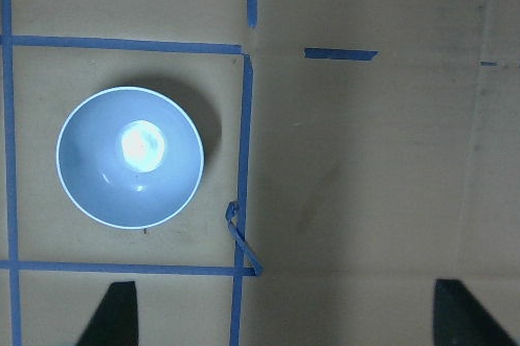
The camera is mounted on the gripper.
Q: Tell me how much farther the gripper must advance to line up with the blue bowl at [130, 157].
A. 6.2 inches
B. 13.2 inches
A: B. 13.2 inches
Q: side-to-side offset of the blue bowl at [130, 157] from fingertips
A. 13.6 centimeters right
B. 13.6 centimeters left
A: B. 13.6 centimeters left
